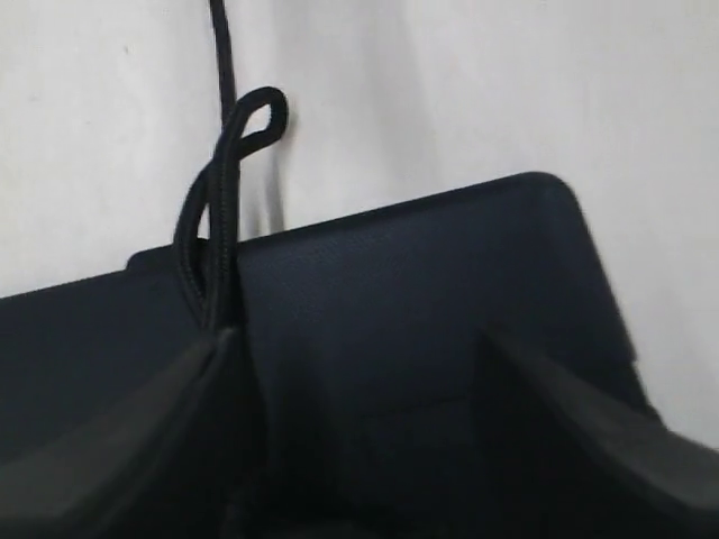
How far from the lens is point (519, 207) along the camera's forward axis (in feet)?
0.532

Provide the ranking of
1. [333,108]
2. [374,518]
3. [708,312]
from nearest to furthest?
[374,518]
[708,312]
[333,108]

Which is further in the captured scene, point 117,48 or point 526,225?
point 117,48

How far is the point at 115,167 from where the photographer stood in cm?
25.1

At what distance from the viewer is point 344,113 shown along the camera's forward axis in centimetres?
23.1

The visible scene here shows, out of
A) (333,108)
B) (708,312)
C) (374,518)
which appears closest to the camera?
(374,518)

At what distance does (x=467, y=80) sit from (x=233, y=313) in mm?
133

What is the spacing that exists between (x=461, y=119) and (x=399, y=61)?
0.126 ft

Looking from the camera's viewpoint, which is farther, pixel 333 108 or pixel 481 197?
pixel 333 108

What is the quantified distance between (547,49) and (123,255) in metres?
0.194

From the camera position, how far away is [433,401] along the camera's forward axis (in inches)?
5.94

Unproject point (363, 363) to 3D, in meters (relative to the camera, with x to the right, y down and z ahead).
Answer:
(0.002, 0.034, 0.157)

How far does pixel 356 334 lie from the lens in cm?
15.9

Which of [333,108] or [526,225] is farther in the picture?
[333,108]

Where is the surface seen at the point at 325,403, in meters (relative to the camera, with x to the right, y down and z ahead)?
(-0.009, 0.045, 0.156)

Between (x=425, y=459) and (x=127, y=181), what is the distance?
0.179 m

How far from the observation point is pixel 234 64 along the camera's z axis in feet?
0.815

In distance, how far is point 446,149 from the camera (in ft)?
0.714

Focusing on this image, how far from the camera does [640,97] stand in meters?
0.208

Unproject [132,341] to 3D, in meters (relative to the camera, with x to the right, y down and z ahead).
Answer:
(-0.068, 0.030, 0.168)

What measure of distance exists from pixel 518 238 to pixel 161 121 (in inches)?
6.84

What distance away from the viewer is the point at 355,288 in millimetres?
163

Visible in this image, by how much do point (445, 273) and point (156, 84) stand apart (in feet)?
0.579
